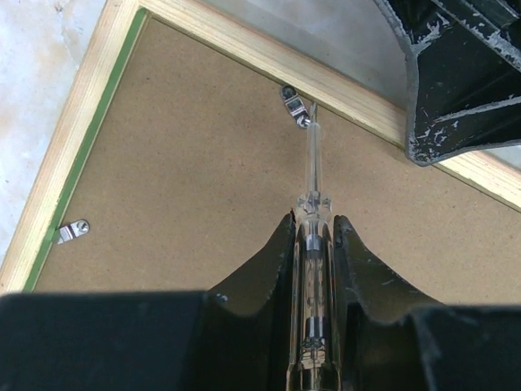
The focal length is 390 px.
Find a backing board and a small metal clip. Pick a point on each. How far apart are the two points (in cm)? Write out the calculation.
Backing board: pixel (188, 191), depth ~ 20.2 cm
Small metal clip: pixel (74, 230), depth ~ 20.5 cm
Gap across the image ~ 6.6 cm
Depth gap = 20.5 - 20.2 = 0.3 cm
Distance = sqrt(gap across the image**2 + depth gap**2) = sqrt(6.6**2 + 0.3**2) = 6.6 cm
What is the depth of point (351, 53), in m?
0.199
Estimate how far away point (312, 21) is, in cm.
19.7
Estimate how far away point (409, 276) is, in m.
0.207
